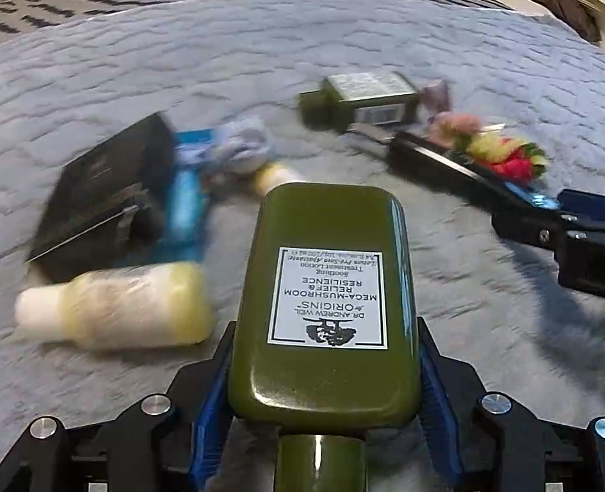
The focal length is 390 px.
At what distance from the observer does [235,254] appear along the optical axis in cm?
17.9

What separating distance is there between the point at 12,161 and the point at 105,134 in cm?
7.5

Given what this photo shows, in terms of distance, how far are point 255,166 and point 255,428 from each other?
0.445 feet

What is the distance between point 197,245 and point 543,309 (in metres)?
0.160

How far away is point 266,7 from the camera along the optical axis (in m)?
0.463

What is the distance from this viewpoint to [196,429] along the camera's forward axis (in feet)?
0.243

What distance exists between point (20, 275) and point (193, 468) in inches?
6.08

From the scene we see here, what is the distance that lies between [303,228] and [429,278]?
0.078m

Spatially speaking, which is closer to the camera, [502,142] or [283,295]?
[283,295]

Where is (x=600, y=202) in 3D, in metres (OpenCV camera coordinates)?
(0.163, -0.022, 0.171)

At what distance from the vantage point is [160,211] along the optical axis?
0.154 meters

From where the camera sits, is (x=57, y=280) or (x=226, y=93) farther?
(x=226, y=93)

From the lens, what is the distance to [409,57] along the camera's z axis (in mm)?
356

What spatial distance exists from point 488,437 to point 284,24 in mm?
460

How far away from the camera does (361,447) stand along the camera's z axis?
3.39 inches

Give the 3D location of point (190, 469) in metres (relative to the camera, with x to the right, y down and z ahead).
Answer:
(-0.022, 0.042, 0.064)

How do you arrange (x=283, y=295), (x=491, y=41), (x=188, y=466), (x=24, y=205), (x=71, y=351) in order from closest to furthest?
(x=188, y=466), (x=283, y=295), (x=71, y=351), (x=24, y=205), (x=491, y=41)

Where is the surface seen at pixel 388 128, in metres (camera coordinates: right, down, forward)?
(0.057, -0.079, 0.254)

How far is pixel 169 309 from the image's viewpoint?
0.425 ft

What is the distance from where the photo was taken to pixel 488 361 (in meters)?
0.138

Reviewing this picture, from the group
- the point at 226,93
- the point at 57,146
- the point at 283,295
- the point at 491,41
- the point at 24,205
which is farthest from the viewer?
the point at 491,41

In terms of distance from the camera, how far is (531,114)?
0.944 ft

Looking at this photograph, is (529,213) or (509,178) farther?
(509,178)
